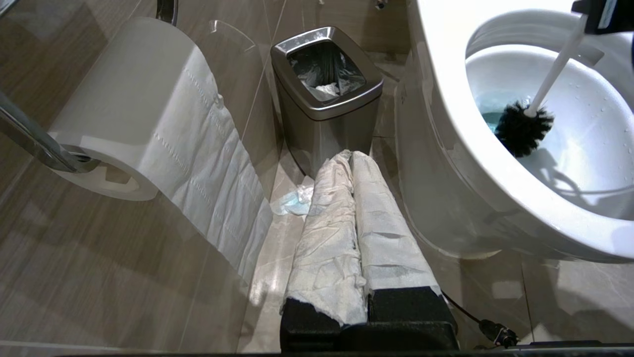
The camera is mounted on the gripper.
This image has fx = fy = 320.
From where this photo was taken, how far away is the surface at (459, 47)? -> 50.3 cm
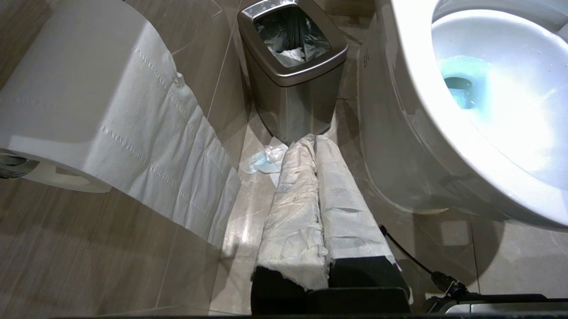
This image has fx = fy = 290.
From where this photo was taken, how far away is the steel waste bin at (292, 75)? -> 55.5 cm
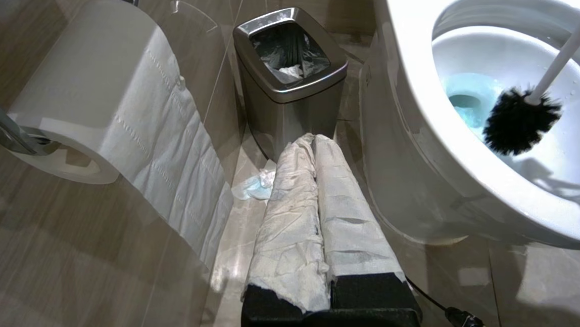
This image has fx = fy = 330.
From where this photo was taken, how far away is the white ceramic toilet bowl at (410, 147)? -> 48.6 cm
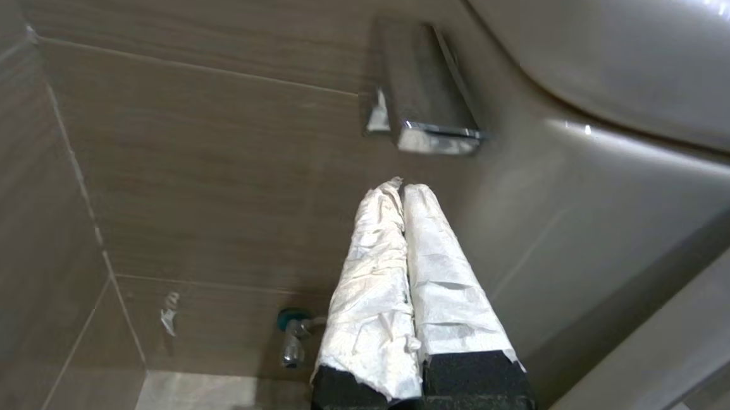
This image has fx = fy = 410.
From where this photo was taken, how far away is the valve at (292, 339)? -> 61.2 cm
